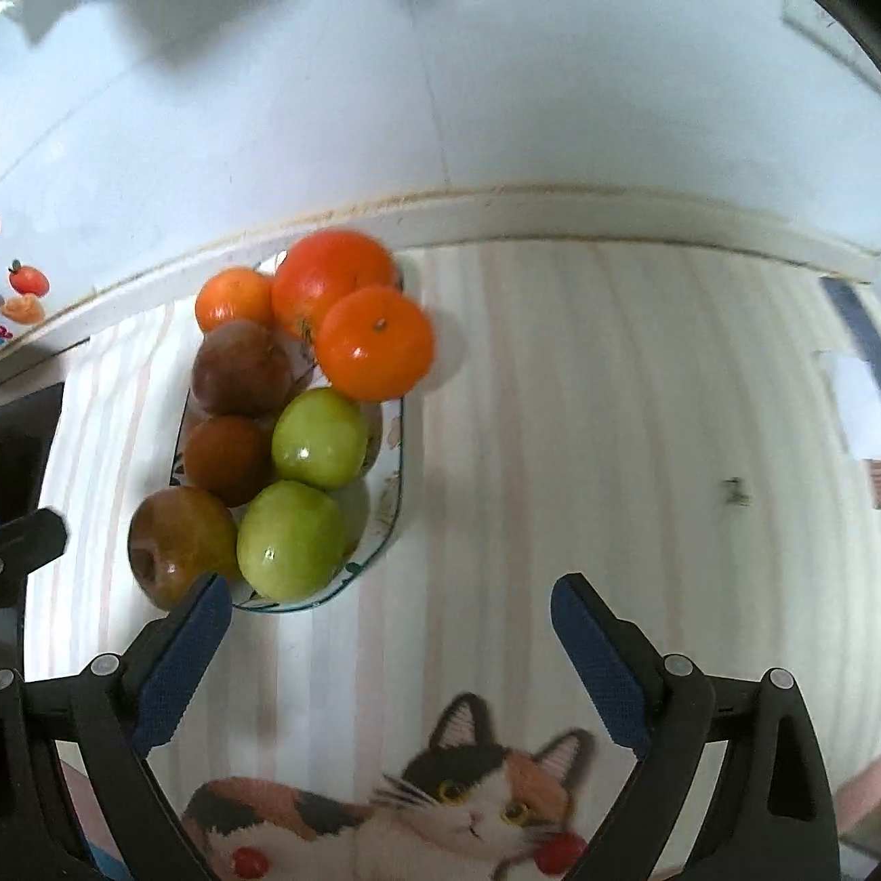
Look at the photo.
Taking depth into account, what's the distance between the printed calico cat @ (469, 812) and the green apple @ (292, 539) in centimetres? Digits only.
18.6

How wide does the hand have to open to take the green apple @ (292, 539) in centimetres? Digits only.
5.3

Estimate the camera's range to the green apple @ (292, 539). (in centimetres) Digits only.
18.8

